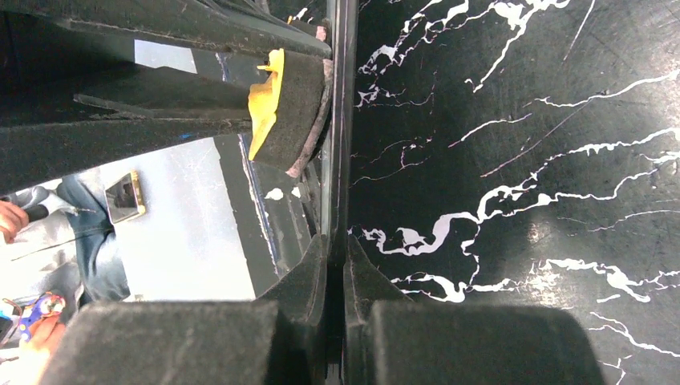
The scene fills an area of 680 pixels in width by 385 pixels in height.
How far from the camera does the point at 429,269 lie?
26.3 cm

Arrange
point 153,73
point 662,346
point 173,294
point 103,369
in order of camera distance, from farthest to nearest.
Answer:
point 173,294, point 662,346, point 153,73, point 103,369

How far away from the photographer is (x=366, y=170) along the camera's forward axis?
0.288m

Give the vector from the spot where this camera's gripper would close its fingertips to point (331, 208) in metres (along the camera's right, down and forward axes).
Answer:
(-0.001, -0.015, -0.049)

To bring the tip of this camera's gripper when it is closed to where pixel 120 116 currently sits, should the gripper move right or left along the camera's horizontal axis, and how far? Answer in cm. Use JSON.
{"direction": "left", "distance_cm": 6.2}

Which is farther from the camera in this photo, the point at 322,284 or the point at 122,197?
the point at 122,197

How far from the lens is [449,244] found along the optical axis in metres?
0.250

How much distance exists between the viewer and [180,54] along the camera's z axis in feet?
1.481

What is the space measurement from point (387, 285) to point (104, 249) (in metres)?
0.958

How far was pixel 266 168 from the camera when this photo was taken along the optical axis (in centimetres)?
37.4

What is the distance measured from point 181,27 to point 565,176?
8.05 inches

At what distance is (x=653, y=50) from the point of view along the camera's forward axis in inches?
6.58

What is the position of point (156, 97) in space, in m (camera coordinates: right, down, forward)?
(-0.059, -0.032, 0.111)

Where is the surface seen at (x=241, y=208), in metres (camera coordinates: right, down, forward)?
(-0.117, 0.014, 0.412)

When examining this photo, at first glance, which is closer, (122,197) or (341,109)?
(341,109)

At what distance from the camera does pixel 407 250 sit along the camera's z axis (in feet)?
0.896

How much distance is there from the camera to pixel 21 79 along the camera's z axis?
0.099 meters

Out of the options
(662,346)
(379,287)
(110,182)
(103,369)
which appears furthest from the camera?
(110,182)

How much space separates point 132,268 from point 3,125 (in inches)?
28.31

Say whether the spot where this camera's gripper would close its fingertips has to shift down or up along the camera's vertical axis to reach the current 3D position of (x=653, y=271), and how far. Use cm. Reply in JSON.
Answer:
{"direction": "down", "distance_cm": 2.0}

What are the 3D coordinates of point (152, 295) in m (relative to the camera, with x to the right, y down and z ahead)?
(-0.351, 0.186, 0.645)

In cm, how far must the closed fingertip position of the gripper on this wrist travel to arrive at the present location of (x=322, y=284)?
5.8

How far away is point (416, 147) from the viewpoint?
25.6 cm

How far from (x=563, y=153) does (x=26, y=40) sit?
0.239 metres

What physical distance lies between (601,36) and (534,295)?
0.151 metres

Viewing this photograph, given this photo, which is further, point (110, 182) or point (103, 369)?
point (110, 182)
